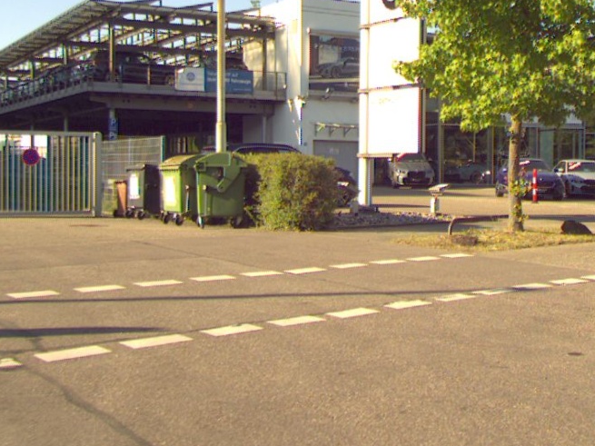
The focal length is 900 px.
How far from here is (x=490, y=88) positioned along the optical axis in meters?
16.2

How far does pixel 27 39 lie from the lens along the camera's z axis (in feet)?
173

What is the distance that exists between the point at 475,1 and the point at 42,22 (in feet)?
123

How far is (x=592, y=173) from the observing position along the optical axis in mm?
33138

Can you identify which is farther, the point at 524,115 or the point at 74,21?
the point at 74,21

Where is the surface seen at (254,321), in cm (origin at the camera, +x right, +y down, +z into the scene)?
(-36, 80, 774)

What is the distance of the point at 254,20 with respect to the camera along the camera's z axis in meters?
45.2

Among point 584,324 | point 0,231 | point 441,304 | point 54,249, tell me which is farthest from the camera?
point 0,231

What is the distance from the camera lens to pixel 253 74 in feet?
158

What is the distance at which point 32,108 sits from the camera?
5613 centimetres

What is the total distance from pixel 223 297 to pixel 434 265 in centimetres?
354

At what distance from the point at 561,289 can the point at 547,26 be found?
24.7 ft

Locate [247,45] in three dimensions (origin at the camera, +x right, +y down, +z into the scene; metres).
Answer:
(-2.68, -9.27, 48.71)

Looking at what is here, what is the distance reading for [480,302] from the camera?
348 inches

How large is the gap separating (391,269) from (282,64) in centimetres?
3526

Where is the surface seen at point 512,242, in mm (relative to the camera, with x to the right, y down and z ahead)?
(3412, 303, 14225)

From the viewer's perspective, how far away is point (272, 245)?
43.9ft

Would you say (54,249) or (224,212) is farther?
(224,212)

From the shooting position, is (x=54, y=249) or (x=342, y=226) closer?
(x=54, y=249)

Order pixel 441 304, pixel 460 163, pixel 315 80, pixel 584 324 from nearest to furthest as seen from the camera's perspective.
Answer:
pixel 584 324 < pixel 441 304 < pixel 315 80 < pixel 460 163

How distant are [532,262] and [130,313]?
6.03 meters

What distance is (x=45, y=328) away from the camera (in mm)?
7318

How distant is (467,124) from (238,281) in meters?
8.42
